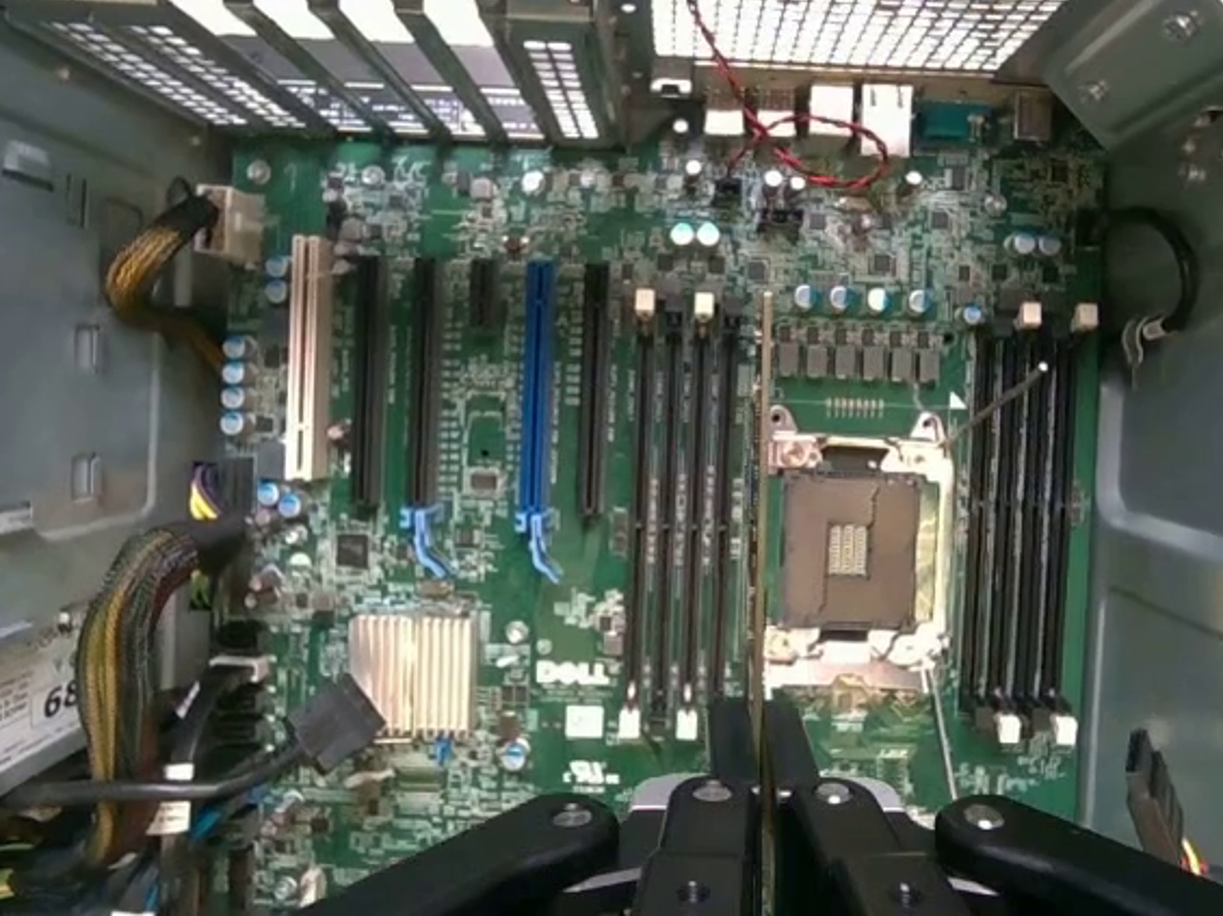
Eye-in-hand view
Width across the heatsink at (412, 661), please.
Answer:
Maybe 4.3 centimetres.
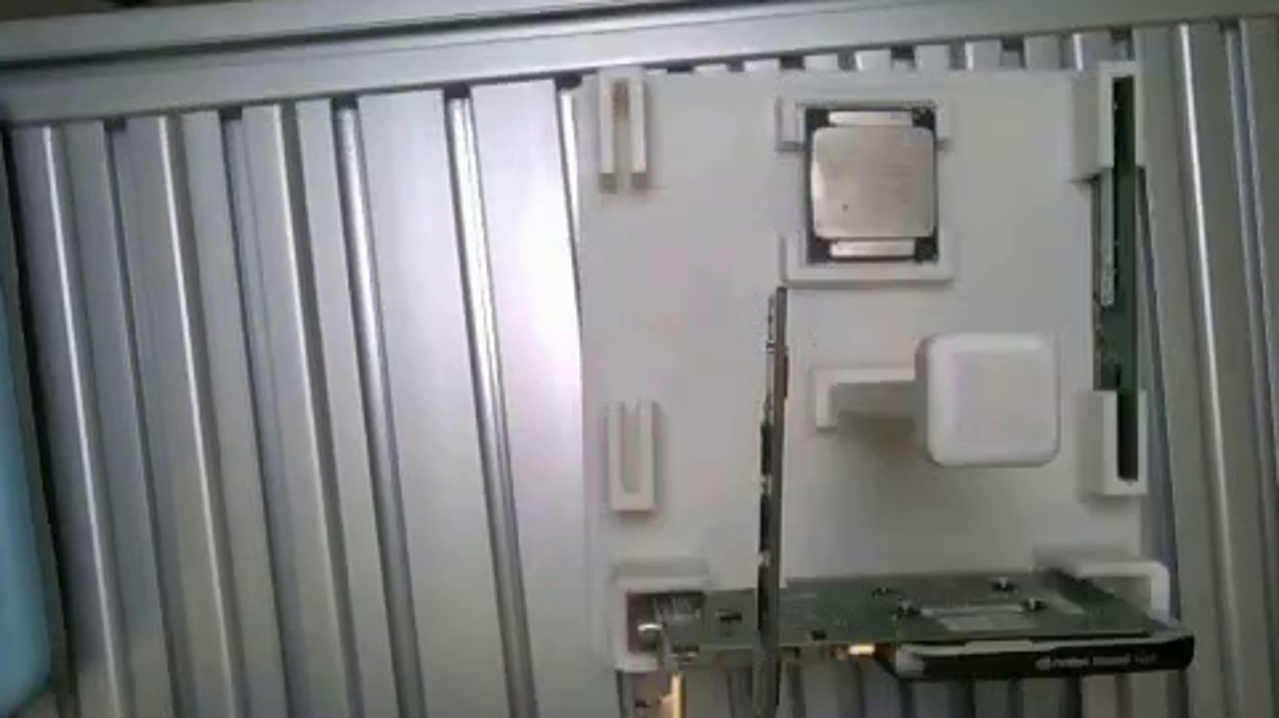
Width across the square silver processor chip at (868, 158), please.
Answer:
Maybe 4.2 centimetres.
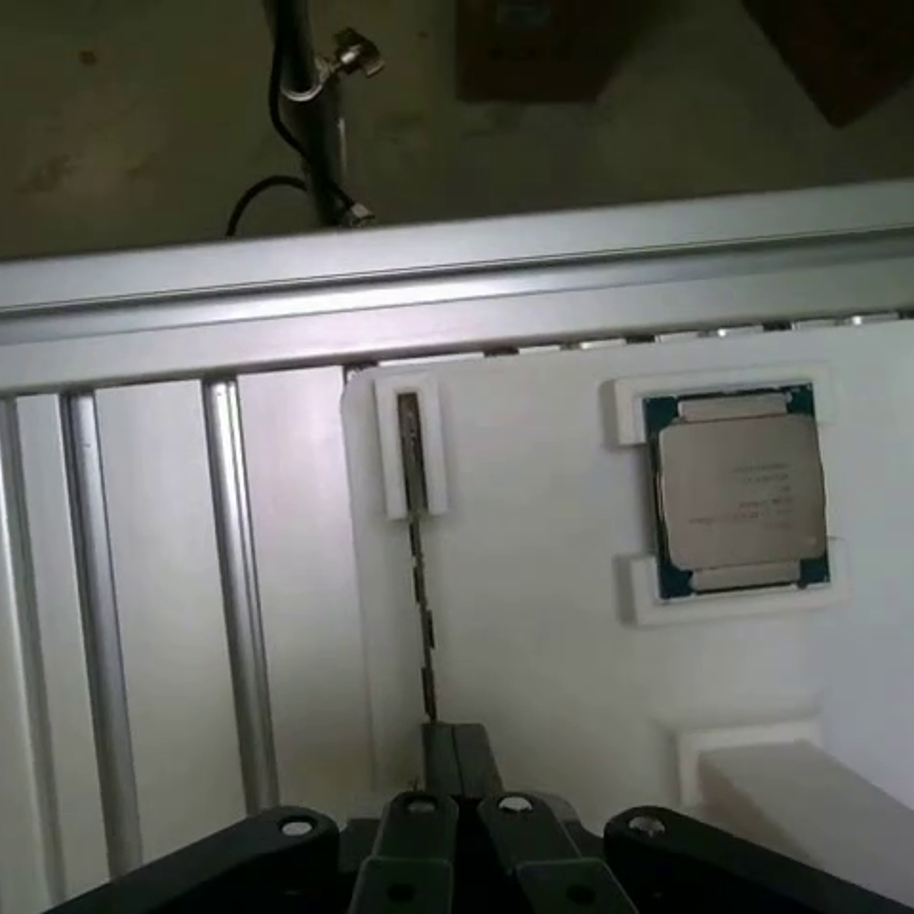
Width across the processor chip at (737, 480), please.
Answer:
Maybe 4.4 centimetres.
